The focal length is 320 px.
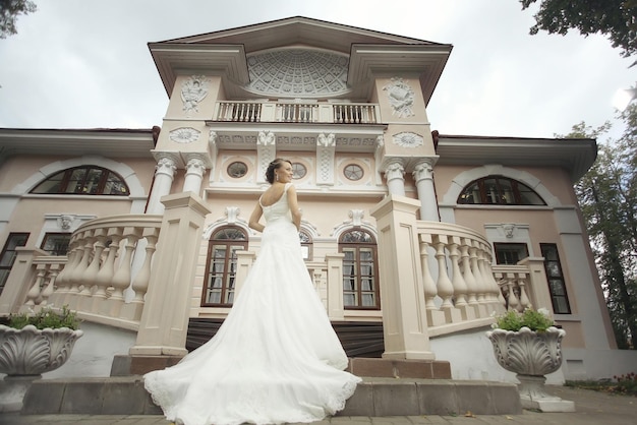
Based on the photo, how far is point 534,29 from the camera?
280 inches

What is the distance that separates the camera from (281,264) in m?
3.29

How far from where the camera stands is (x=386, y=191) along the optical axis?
998cm

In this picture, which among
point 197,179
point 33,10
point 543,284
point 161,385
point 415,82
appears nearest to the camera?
point 161,385

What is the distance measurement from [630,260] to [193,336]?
15669mm

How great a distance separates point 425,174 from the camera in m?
9.68

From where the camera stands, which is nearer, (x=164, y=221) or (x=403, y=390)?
(x=403, y=390)

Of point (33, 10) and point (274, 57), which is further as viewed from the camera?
point (274, 57)

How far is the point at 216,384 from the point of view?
2244mm

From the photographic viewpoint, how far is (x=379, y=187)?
33.0 feet

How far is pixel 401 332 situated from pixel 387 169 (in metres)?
6.95

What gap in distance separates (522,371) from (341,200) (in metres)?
7.30

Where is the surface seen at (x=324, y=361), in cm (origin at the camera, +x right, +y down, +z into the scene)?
(5, 133, 284)

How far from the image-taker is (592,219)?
42.8 feet

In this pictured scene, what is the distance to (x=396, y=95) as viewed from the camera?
1099 centimetres

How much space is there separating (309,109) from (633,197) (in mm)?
11852

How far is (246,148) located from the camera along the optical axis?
34.4 ft

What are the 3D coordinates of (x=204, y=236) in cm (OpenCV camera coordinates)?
(-338, 71, 944)

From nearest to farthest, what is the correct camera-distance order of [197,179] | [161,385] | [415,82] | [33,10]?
1. [161,385]
2. [33,10]
3. [197,179]
4. [415,82]

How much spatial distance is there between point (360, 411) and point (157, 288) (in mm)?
2627

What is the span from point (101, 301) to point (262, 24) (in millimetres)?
11711

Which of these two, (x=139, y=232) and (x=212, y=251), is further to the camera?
(x=212, y=251)

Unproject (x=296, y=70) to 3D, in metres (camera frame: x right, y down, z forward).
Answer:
(-0.90, -5.83, 13.12)
